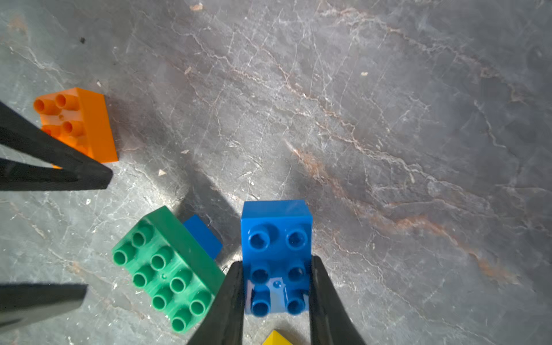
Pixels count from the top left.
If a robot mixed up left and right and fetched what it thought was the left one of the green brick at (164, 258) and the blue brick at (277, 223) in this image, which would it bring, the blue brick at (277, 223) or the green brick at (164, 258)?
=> the blue brick
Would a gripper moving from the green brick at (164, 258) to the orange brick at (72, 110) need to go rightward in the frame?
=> no
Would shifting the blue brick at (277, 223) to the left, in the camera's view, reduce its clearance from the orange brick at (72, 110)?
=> yes
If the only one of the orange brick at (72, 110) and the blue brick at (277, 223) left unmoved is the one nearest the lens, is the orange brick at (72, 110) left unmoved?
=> no
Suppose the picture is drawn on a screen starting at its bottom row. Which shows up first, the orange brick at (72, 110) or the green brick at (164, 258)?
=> the green brick
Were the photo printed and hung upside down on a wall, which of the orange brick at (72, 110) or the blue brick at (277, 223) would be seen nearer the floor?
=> the orange brick
